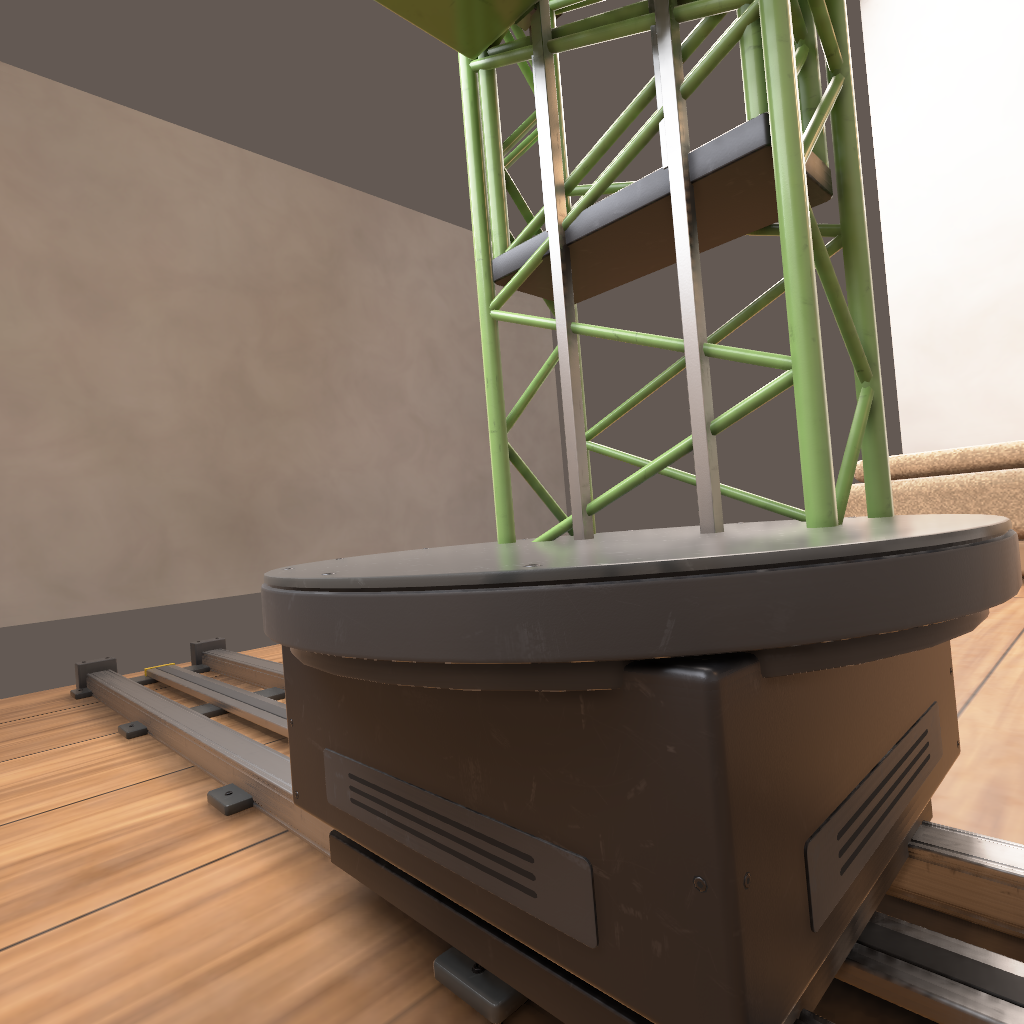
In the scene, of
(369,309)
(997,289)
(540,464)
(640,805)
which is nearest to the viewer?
(640,805)

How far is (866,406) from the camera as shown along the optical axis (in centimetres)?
46.8

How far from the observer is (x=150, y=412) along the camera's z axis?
3312mm

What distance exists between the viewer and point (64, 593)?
299.5cm

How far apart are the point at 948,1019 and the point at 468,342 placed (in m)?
4.937

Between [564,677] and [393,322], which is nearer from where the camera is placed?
[564,677]

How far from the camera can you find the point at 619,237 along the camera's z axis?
0.527m

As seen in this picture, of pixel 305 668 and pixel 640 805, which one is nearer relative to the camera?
pixel 640 805

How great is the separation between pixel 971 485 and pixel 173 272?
12.567ft

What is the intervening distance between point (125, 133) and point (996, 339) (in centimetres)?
443.8

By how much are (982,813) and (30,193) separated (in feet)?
13.551

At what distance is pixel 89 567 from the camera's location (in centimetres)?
307.2

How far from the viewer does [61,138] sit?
3.120m

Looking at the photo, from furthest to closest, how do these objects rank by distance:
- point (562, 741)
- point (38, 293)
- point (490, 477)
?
point (490, 477) > point (38, 293) > point (562, 741)

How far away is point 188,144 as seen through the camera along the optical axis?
11.639ft

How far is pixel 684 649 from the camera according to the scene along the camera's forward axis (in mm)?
229

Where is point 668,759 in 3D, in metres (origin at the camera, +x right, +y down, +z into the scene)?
(0.059, 0.093, 0.232)

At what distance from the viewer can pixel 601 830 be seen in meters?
0.257

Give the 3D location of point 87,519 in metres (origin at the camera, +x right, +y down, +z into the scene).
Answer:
(-2.120, 0.037, 3.081)

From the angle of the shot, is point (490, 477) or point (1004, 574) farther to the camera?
point (490, 477)

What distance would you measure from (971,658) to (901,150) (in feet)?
9.667

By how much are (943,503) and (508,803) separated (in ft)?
6.541

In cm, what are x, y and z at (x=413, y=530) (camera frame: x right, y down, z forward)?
(-70.9, 13.3, 444.0)
